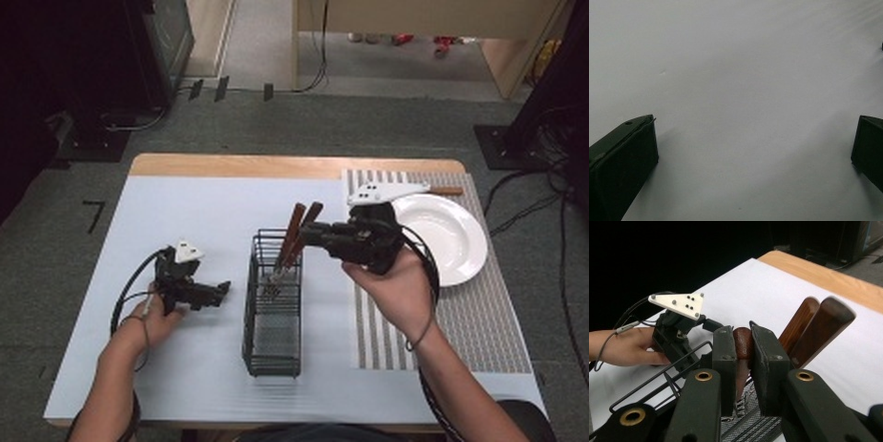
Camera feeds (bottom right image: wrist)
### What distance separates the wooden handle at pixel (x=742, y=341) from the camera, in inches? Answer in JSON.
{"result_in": 3.9}

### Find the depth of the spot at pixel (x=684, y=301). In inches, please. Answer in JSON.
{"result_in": 11.7}

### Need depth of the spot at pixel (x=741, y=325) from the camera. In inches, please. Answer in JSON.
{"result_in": 16.5}

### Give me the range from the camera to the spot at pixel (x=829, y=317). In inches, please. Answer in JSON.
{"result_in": 4.3}

